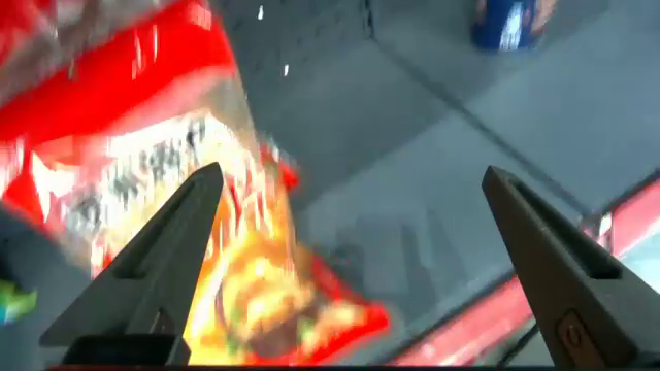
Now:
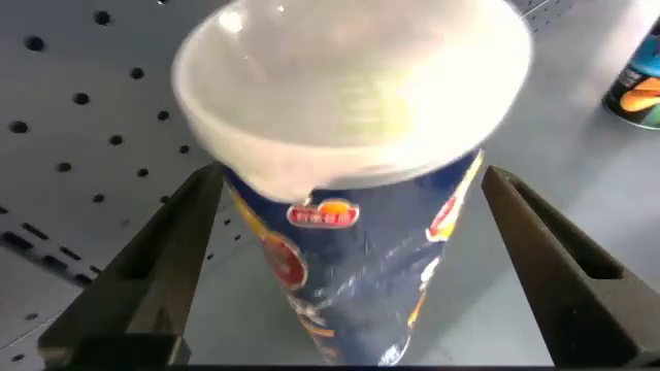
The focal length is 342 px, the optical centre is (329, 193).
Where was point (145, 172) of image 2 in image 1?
out of view
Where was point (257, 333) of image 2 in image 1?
[448, 38]
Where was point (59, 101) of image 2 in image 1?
out of view
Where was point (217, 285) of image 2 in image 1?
[415, 21]
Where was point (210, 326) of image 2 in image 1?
[416, 38]
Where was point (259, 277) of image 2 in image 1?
[444, 15]
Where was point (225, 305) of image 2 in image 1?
[423, 29]
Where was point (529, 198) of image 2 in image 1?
on the gripper
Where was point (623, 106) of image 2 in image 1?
out of view
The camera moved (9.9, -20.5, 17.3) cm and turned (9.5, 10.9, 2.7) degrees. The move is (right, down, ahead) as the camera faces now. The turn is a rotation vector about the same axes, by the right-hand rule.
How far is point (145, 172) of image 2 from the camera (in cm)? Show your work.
In image 1: out of view, so can't triangulate
Depth by eye ≈ 19.7 cm
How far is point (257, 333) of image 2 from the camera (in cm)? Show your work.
In image 1: (448, 38)
Lens distortion: small
Without the rotation = (448, 38) rotated by (-9.5, -10.9, -2.7) degrees = (369, 104)
Disparity in y = 104 - 333 = -229 px
Pixels from centre = 104 - 193 = -89 px
Depth = (focal length * move down - pixels from centre * move ahead) / disparity = (342 * (-20.5) - (-89) * 17.3) / (-229) = (-7011 - (-1539.7)) / (-229) = -5471.3 / (-229) = 23.9 cm
